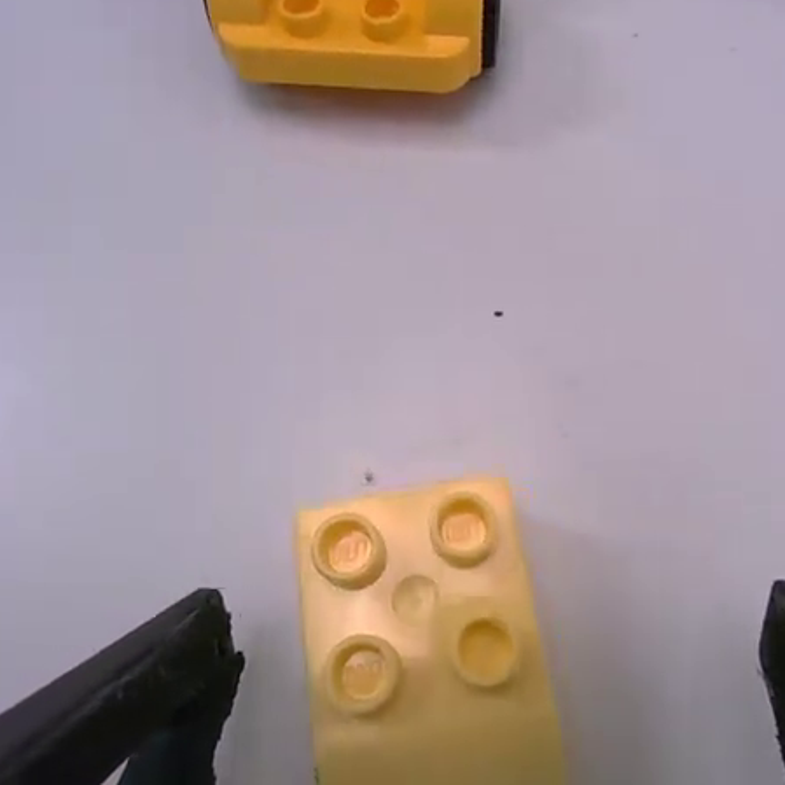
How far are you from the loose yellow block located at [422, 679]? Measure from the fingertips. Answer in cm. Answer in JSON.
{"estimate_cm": 1.3}
